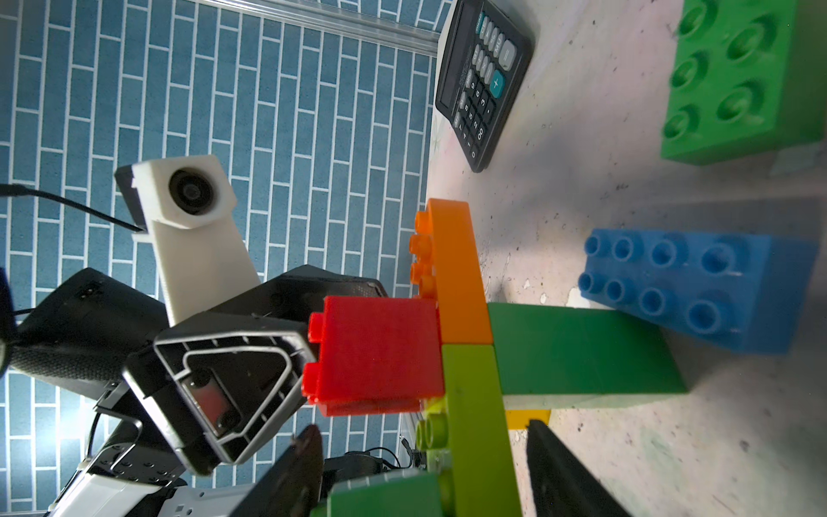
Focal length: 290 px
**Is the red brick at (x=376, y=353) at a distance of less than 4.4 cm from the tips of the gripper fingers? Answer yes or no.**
yes

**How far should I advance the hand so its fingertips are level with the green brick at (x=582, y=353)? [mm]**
Looks like 22 mm.

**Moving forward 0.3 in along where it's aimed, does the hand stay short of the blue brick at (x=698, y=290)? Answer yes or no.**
yes

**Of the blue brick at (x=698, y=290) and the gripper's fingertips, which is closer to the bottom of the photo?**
The gripper's fingertips are closer to the bottom edge than the blue brick at (x=698, y=290).

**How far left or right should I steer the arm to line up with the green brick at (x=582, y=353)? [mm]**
Around 60 mm to the right.

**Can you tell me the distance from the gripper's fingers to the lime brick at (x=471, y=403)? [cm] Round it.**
Around 2 cm to the lime brick at (x=471, y=403).

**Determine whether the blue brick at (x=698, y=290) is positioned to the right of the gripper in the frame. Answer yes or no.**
yes

